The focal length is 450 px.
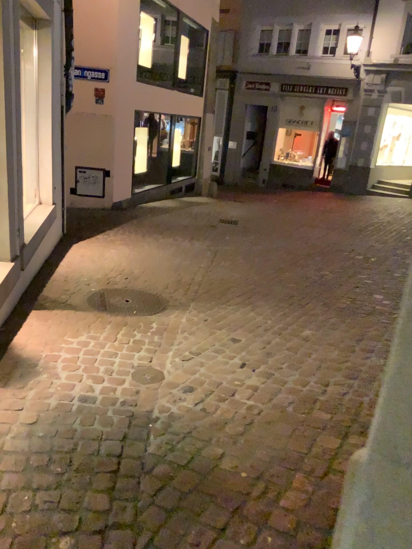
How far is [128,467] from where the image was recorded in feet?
6.15

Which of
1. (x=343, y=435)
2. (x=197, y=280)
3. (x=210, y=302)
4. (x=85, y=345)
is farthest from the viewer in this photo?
(x=197, y=280)

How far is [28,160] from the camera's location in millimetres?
4703

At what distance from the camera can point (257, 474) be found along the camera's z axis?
6.06 feet

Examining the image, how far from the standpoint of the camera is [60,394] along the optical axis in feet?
7.68

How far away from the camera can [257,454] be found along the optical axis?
1.97 metres

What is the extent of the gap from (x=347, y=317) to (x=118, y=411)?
2.09 metres

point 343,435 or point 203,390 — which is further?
point 203,390

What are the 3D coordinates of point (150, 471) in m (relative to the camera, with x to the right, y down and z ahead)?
(-0.22, 0.83, 1.86)

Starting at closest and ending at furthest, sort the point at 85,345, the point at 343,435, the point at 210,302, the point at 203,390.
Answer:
the point at 343,435 → the point at 203,390 → the point at 85,345 → the point at 210,302

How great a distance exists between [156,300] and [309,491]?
7.83 feet

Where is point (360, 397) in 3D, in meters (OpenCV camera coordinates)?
(0.82, 0.68, 2.41)

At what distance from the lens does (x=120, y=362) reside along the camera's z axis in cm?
276

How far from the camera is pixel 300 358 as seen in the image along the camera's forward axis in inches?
114

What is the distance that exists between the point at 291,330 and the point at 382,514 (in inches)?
91.4

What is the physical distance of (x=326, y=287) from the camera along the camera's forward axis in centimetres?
442

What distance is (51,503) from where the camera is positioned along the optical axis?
5.41ft

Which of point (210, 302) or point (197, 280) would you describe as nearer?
point (210, 302)

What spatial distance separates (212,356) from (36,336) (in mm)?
1158

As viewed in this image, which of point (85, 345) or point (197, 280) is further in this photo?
point (197, 280)

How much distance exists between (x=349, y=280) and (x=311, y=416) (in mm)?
2613

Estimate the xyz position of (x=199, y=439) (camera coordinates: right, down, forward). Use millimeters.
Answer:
(-26, 783, 2076)

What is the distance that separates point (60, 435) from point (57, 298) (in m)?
1.86
